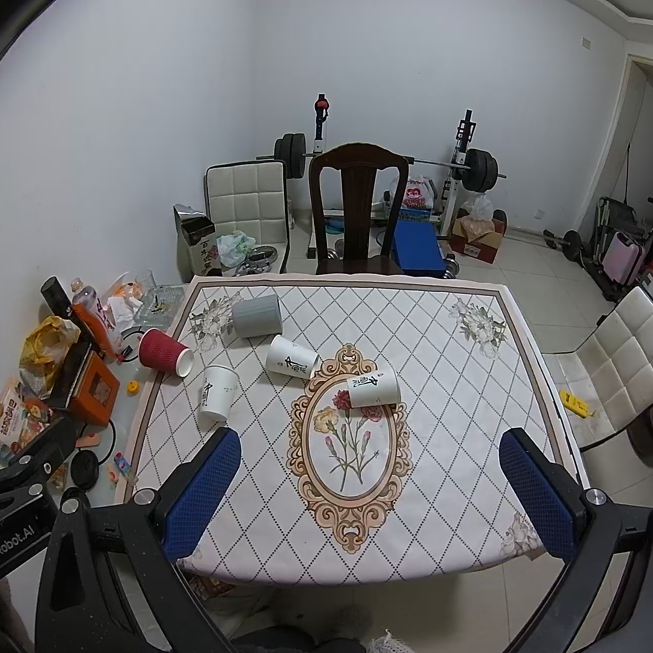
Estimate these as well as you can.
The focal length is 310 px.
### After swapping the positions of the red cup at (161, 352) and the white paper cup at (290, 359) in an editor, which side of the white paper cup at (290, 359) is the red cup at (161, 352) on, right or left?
Right

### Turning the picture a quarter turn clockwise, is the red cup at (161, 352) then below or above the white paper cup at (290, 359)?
Above

